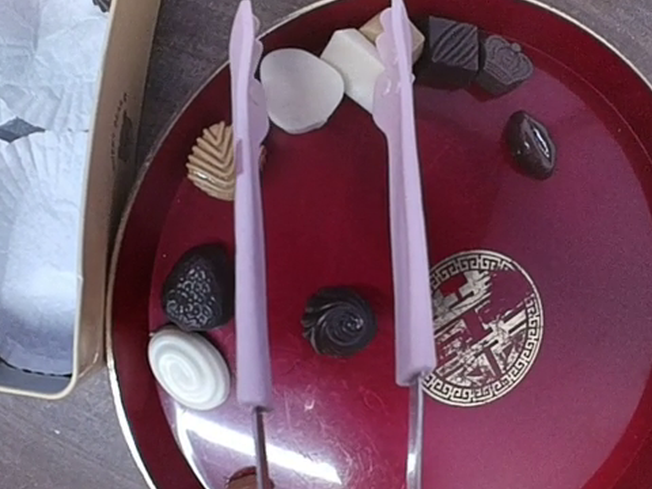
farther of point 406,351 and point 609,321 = Point 609,321.
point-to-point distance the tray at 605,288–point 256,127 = 18.9 cm.
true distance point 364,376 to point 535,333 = 8.3 cm.
